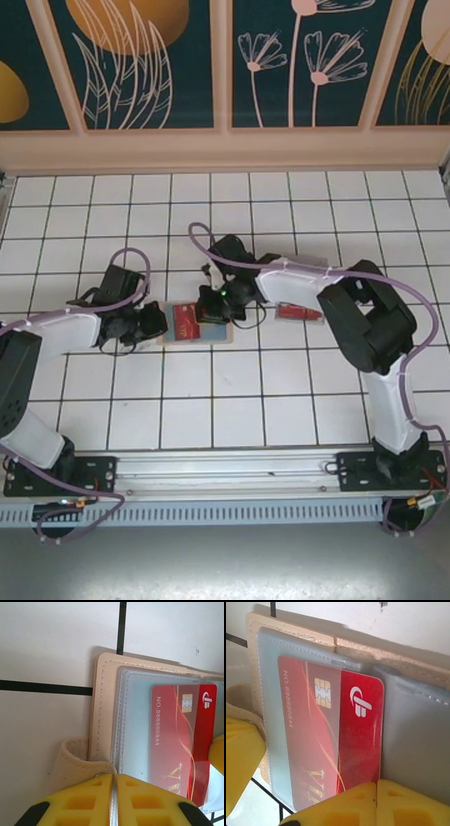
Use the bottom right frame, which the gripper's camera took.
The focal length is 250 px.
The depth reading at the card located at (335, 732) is 100mm.
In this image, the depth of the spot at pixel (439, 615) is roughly 65mm.
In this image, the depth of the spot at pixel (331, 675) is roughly 92mm.
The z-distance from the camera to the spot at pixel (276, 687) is 120mm.
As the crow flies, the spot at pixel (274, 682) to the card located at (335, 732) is 41mm.
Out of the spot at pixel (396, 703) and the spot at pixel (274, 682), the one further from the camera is the spot at pixel (274, 682).
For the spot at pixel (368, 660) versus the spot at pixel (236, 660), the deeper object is the spot at pixel (236, 660).
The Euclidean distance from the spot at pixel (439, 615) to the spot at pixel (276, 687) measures 81mm.
